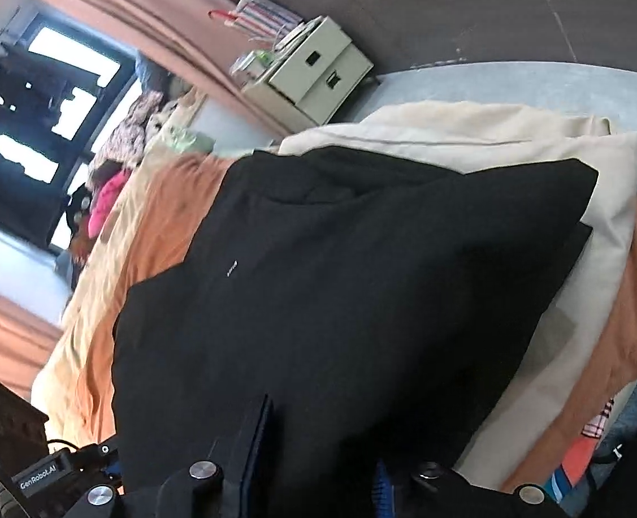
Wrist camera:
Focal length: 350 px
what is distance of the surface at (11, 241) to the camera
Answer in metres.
1.57

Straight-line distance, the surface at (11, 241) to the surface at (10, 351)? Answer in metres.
0.80

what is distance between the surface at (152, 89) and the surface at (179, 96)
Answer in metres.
0.16

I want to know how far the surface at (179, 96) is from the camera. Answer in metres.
1.37

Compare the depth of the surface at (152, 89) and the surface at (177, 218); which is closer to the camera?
surface at (177, 218)

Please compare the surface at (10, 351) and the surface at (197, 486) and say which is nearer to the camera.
surface at (197, 486)

